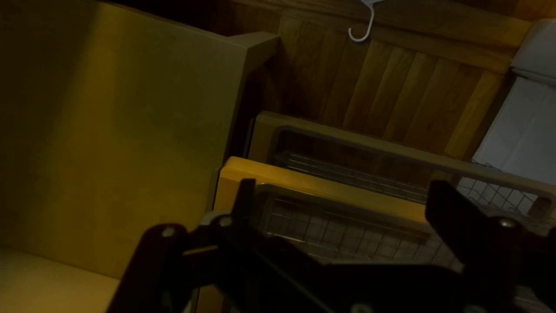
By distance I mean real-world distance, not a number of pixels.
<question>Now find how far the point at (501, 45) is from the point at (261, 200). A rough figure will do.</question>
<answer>Best guess: 83 cm.</answer>
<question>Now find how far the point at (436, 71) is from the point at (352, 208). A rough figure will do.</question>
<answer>Best guess: 68 cm.</answer>
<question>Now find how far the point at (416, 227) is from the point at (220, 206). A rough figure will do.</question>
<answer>Best guess: 23 cm.</answer>
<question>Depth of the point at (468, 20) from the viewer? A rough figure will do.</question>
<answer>Approximately 82 cm.</answer>
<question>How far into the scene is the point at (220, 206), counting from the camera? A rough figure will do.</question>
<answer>I'd say 36 cm.</answer>
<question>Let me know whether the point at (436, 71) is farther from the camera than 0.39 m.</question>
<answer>Yes.</answer>
